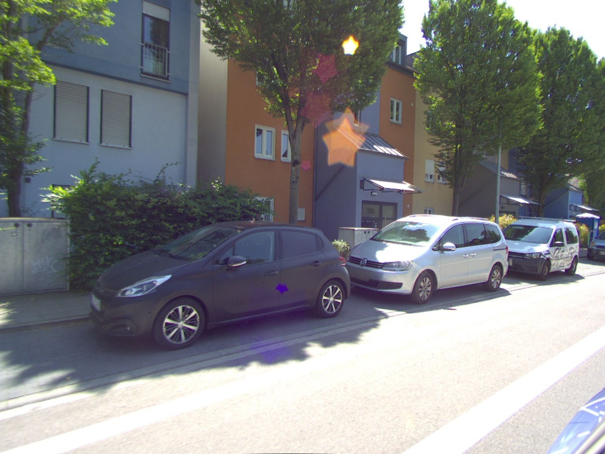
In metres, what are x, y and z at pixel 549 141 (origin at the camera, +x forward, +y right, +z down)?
(23.20, 15.00, -4.99)

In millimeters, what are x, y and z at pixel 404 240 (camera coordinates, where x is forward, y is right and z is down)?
(8239, 2221, 275)

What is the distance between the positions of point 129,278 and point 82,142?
7547 mm

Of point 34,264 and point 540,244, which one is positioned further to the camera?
point 540,244

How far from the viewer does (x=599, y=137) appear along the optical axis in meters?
22.4

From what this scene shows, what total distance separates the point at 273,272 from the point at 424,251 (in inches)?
143

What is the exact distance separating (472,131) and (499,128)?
1339 millimetres

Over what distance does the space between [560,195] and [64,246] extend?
1278 inches

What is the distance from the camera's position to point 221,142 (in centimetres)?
1391

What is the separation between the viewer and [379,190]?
49.8 feet

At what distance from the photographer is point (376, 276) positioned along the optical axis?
7312mm

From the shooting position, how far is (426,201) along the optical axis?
843 inches

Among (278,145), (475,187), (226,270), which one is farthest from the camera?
(475,187)

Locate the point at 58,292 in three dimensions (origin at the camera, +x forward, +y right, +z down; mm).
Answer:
(6523, -4320, 1118)

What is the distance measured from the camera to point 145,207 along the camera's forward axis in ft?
23.3

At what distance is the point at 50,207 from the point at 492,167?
21.5 metres

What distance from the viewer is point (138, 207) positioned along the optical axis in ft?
23.5

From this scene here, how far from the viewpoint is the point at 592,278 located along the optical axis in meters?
12.4

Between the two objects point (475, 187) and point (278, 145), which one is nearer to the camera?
point (278, 145)

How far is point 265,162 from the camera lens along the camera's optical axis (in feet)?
48.4

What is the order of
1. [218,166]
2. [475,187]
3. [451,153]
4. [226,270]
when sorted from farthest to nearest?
[475,187]
[451,153]
[218,166]
[226,270]

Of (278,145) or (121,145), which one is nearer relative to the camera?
(121,145)

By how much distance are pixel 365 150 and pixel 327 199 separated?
2.52 m
